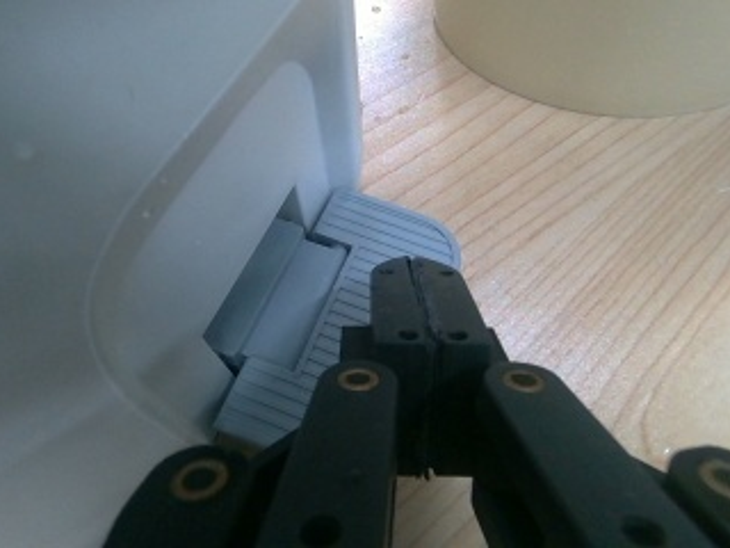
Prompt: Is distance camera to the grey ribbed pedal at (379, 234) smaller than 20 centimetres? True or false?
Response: True

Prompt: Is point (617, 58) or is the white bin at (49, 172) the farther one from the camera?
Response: Probably point (617, 58).

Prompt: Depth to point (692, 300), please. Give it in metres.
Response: Maybe 0.124 metres.

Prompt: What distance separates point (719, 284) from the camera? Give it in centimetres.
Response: Looks like 12.6 centimetres.

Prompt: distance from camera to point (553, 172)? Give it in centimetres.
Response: Roughly 14.9 centimetres from the viewpoint.

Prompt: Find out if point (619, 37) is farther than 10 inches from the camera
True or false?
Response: False

